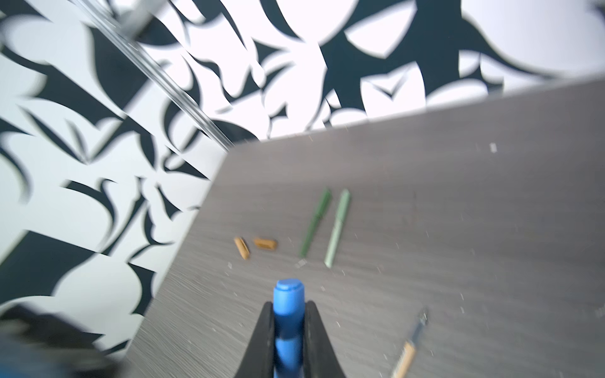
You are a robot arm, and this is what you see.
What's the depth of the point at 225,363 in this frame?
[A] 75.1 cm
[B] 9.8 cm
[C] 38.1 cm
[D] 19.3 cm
C
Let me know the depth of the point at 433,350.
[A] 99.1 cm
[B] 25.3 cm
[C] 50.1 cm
B
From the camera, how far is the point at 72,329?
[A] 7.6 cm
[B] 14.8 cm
B
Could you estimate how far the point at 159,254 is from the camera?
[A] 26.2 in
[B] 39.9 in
A
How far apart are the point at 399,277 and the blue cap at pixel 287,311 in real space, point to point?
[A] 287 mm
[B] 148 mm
A
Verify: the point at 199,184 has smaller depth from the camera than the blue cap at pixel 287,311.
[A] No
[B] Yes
A
